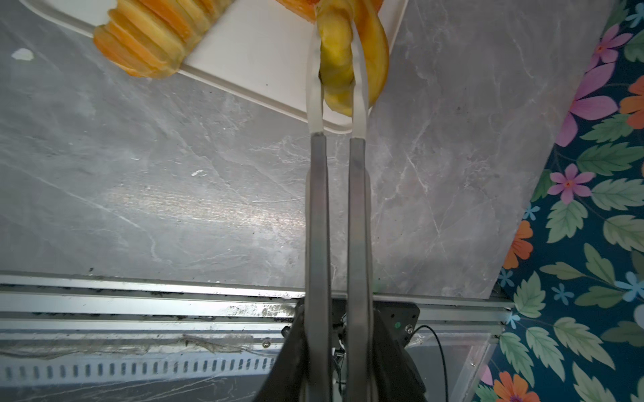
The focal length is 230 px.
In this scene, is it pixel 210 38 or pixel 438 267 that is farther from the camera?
pixel 438 267

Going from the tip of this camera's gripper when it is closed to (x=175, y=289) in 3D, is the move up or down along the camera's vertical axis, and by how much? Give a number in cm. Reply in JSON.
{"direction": "down", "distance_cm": 5.4}

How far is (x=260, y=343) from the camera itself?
1.005 ft

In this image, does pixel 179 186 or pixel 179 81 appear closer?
pixel 179 81

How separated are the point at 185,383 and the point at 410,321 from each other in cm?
32.1

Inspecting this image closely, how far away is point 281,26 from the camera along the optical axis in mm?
220

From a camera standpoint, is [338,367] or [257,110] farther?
[338,367]

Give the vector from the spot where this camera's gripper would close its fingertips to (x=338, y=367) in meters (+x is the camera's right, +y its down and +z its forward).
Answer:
(0.002, 0.149, 0.182)

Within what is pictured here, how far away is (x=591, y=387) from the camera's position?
325mm

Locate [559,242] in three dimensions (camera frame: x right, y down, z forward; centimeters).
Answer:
(38.1, 7.8, 38.8)

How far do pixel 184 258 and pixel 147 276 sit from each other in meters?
0.043

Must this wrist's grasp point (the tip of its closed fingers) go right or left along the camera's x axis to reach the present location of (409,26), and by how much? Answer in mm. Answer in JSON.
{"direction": "right", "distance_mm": 82}

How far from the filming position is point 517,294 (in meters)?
0.435

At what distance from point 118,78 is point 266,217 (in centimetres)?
17.9

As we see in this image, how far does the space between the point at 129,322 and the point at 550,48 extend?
0.624 meters

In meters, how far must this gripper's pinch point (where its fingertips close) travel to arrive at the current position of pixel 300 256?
0.206

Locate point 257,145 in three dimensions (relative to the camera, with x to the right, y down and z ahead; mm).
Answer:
(-87, -50, 246)

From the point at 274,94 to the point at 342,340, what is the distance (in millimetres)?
294

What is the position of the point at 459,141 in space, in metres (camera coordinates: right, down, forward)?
(0.168, -0.068, 0.310)

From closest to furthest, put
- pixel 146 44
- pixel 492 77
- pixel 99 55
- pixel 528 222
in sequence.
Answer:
pixel 146 44 → pixel 99 55 → pixel 492 77 → pixel 528 222

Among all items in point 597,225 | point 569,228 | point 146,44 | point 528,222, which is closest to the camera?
point 146,44

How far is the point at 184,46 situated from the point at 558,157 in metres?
0.572

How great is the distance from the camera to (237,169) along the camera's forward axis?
247 mm

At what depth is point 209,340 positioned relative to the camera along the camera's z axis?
0.935 feet

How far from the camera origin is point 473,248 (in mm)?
370

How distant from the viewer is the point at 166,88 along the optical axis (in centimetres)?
21.2

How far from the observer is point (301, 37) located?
227 millimetres
